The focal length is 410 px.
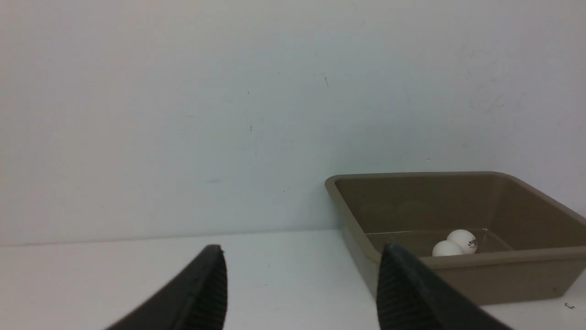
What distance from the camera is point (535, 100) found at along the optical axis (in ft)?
2.06

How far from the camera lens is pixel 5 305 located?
0.45 metres

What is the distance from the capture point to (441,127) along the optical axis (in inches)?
24.37

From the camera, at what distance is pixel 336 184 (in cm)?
59.3

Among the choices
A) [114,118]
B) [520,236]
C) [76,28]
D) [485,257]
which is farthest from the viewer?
[520,236]

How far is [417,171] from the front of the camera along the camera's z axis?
0.64m

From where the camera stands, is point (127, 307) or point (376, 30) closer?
point (127, 307)

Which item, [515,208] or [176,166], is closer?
[176,166]

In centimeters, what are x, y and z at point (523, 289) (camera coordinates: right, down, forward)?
(27.0, 14.1, 49.1)

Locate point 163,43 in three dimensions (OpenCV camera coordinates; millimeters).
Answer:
(-160, -154, 502)

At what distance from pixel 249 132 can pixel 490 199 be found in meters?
0.40

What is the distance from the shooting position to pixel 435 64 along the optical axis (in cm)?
57.7

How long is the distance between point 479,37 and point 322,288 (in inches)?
15.74

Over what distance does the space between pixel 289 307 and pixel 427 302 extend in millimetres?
414

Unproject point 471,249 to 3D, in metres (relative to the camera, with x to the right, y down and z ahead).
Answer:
(0.242, 0.109, 0.571)

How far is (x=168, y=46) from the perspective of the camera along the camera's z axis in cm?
50.5

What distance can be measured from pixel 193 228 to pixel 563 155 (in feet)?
1.98

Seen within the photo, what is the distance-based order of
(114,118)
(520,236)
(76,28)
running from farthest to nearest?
(520,236) > (114,118) > (76,28)

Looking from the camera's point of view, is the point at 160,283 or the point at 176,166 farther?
the point at 176,166

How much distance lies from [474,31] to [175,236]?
0.51 m

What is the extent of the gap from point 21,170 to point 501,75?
2.195ft

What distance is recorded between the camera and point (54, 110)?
0.51m

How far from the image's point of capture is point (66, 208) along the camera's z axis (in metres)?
0.57
